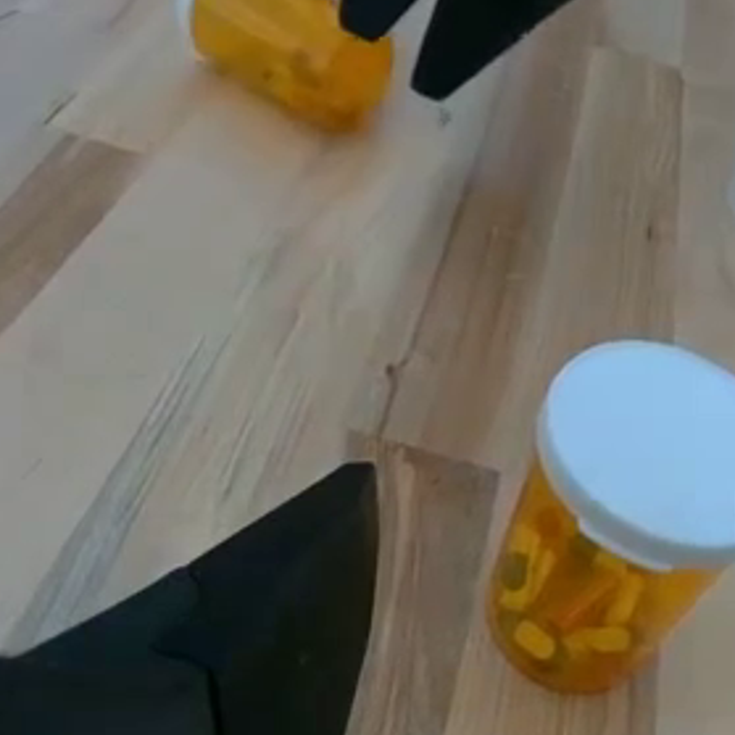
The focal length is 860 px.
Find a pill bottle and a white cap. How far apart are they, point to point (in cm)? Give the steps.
Pill bottle: at (623, 544), depth ≈ 14.2 cm
White cap: at (657, 422), depth ≈ 15.5 cm
Offset across the image ≈ 2.1 cm
Depth offset = 15.5 − 14.2 = 1.3 cm
Total distance = √(offset across the image² + depth offset²) = √(2.1² + 1.3²) = 2.5 cm
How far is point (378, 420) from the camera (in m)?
0.228
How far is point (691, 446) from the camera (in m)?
0.153
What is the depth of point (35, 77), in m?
0.299
